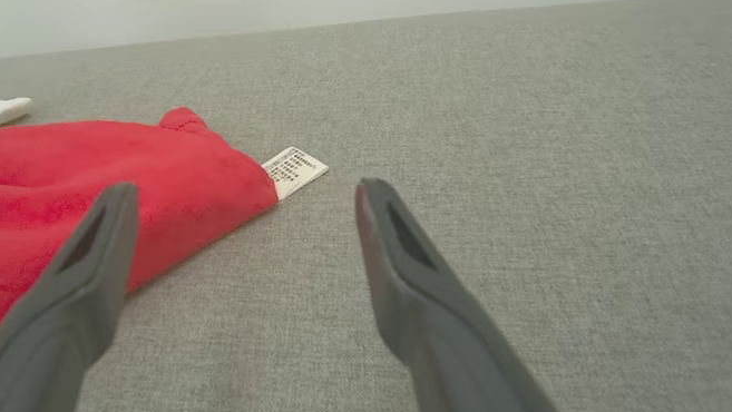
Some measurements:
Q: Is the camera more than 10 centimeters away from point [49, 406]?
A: No
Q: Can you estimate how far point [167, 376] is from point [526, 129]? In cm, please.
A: Approx. 18.3 centimeters
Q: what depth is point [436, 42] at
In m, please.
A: Approx. 0.339 meters
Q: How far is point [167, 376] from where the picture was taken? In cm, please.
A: Approx. 16.9 centimeters
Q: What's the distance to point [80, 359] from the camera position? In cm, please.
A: Approx. 7.6 centimeters
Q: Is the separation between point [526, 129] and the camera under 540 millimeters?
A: Yes
